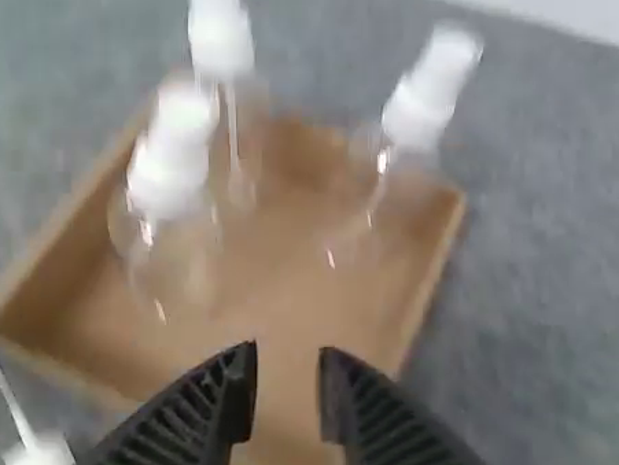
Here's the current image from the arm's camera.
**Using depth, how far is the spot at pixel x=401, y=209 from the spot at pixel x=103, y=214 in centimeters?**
17

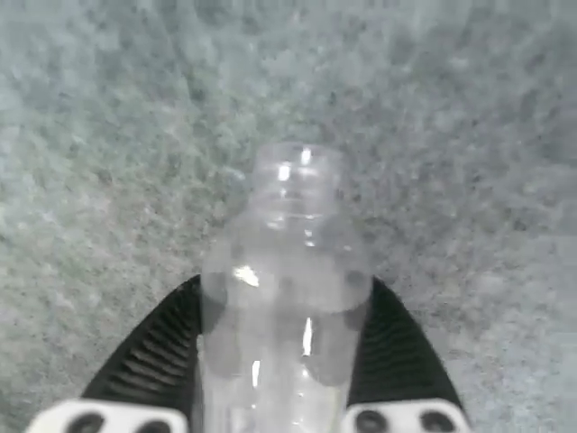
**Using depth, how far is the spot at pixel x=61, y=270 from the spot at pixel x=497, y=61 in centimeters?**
14

